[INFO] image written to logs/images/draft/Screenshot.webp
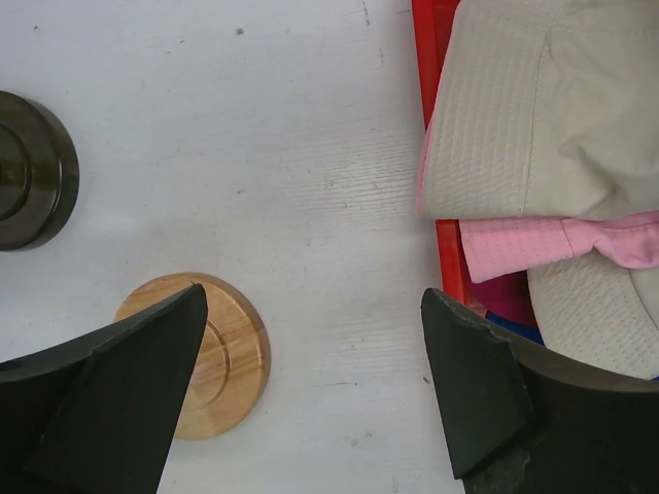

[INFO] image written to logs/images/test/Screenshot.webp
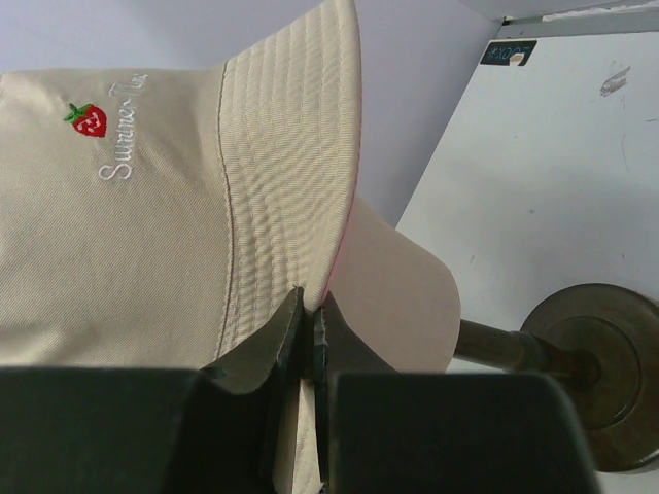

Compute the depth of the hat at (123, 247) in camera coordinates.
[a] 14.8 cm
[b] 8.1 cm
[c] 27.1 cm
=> a
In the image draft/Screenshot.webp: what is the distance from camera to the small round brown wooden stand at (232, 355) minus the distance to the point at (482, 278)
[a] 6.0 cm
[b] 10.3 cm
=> b
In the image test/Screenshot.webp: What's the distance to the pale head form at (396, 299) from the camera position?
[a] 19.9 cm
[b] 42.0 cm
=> a
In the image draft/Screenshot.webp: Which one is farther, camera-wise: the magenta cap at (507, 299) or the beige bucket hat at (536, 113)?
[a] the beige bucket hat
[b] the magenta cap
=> b
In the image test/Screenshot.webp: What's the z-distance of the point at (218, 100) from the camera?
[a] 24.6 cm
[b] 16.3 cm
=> b
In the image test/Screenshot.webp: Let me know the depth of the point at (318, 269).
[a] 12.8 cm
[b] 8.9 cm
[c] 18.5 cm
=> a
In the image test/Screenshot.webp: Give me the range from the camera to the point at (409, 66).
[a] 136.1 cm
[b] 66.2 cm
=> b
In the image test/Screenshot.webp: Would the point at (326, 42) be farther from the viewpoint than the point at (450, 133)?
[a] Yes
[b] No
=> b
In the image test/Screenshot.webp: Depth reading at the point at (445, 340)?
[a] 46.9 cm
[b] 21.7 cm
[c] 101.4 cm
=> b
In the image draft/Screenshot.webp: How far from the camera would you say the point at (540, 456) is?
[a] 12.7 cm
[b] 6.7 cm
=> b
